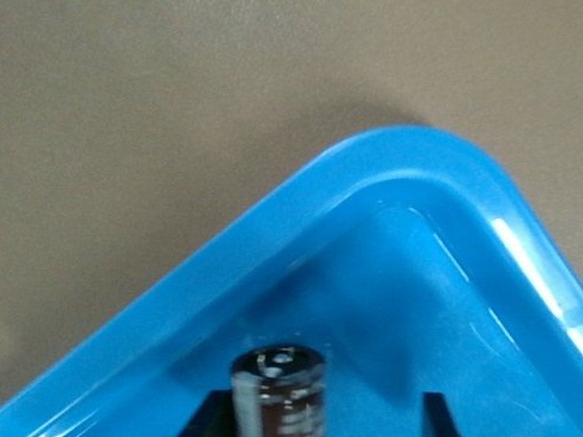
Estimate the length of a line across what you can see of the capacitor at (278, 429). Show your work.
True size ≈ 2.6 cm
Edges: (238, 430), (325, 429)
Apparent size = √((325 − 238)² + (430 − 429)²) = 87 px
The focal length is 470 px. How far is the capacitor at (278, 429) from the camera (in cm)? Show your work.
Distance from the camera = focal length × true size / apparent size = 470 × 2.6 / 87 = 14.0 cm
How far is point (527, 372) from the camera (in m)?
0.164
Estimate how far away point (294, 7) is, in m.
0.141
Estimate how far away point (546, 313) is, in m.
0.131
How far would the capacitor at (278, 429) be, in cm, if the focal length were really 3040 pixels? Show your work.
Distance from the camera = focal length × true size / apparent size = 3040 × 2.6 / 87 = 90.9 cm
